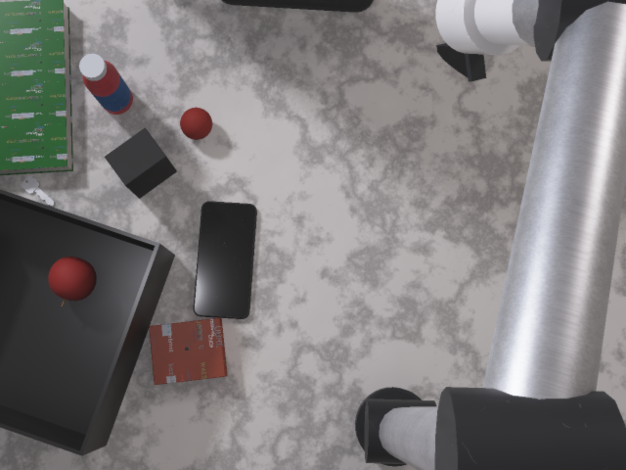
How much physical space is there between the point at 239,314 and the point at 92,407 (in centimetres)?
22.3

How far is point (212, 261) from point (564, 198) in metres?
0.716

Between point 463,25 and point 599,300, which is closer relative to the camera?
point 599,300

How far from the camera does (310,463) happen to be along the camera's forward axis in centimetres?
111.6

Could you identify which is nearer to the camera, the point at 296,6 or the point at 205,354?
the point at 205,354

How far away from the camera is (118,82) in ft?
3.596

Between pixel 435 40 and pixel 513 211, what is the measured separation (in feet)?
0.846

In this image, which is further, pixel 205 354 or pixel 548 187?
pixel 205 354

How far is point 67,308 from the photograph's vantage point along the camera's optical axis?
44.85 inches

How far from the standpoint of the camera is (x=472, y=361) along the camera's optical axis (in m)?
1.135

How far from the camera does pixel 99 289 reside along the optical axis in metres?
1.143

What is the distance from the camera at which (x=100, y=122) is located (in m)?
1.177

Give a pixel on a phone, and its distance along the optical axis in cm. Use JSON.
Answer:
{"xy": [225, 259], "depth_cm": 114.4}

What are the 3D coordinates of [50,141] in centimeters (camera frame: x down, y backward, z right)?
(-12.3, -114.2, -34.5)

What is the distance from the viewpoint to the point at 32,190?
1160 mm

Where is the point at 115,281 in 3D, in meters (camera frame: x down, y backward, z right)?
(0.061, -1.144, -0.259)

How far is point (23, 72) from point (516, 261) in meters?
0.869

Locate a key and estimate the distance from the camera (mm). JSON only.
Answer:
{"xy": [34, 188], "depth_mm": 1161}

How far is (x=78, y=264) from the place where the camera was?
1.096 m
